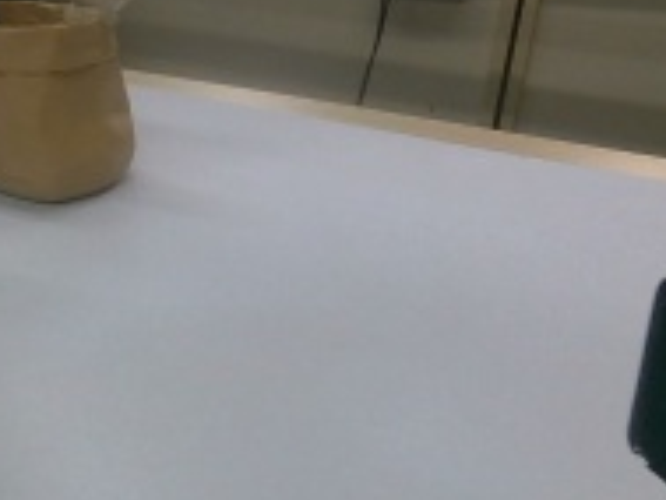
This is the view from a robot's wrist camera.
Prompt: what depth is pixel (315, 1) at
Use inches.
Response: 59.7

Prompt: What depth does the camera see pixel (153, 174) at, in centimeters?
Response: 37.0

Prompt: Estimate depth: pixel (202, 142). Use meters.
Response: 0.412

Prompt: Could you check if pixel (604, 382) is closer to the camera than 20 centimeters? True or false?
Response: False

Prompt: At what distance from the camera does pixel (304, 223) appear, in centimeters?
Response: 33.4

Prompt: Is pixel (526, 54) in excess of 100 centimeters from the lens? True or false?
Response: True

